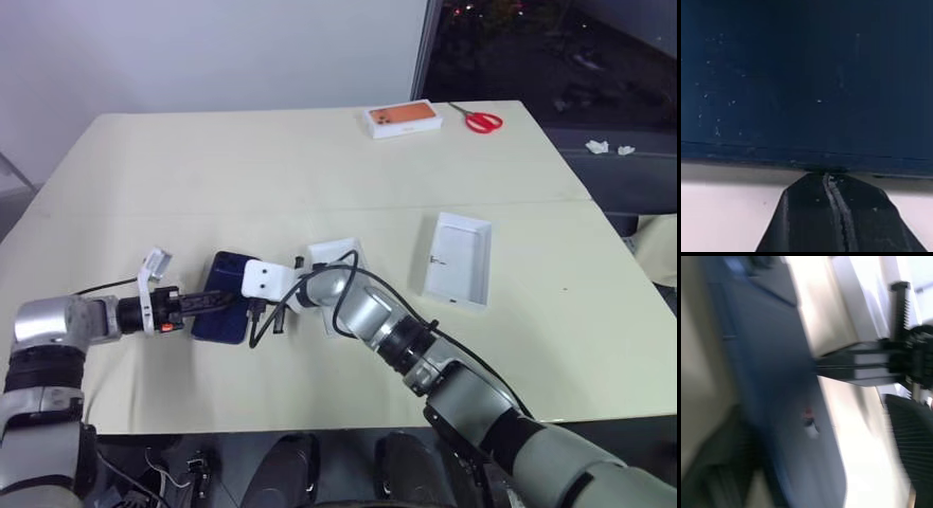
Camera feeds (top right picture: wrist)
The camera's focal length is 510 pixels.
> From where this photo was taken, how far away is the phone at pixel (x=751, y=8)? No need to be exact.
0.09 m.
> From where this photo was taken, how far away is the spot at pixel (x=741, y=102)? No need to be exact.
0.09 m.
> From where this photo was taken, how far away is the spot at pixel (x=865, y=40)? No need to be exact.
0.10 m.
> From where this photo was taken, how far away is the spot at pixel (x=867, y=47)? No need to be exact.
0.10 m.
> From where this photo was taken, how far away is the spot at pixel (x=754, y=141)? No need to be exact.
0.09 m.
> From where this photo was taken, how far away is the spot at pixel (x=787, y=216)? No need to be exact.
0.07 m.
